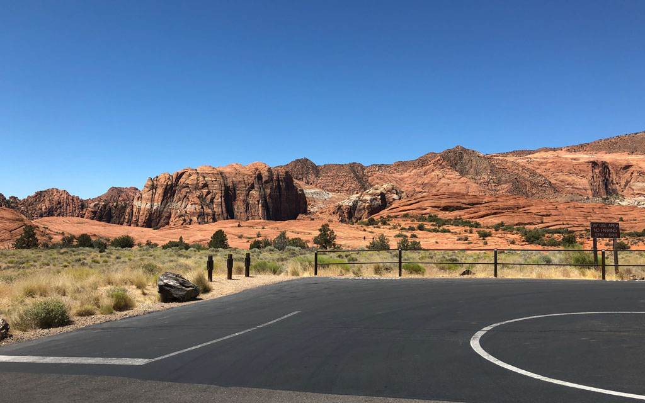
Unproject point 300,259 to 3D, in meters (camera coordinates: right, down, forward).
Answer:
(-1.41, 3.78, 26.95)

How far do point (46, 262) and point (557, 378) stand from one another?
3248 centimetres

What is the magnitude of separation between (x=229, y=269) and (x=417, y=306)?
11386mm

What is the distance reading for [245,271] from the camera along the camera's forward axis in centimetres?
2152

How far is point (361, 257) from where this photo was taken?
29.9 meters

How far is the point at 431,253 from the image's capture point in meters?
35.5

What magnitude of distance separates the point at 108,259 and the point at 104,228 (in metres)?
53.6

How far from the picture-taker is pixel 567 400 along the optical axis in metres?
4.45

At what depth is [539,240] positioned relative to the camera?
44656mm

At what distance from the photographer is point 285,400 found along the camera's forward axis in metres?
4.75

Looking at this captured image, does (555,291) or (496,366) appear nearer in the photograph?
(496,366)

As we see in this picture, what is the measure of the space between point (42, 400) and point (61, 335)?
5.26 m

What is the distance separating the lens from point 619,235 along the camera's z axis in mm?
19328

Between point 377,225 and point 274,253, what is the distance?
35099 mm

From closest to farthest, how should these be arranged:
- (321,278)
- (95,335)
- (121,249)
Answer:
1. (95,335)
2. (321,278)
3. (121,249)

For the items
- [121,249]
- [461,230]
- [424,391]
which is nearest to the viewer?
[424,391]

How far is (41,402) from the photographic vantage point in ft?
16.1

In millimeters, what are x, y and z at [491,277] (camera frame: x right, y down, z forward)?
(7997, 3589, 19656)

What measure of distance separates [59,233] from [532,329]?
73.6 metres

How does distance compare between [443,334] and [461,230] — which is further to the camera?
[461,230]

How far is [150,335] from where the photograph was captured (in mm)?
8742

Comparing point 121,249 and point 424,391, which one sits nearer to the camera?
point 424,391

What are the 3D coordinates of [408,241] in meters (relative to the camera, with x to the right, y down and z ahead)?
(9.77, 4.55, 47.25)
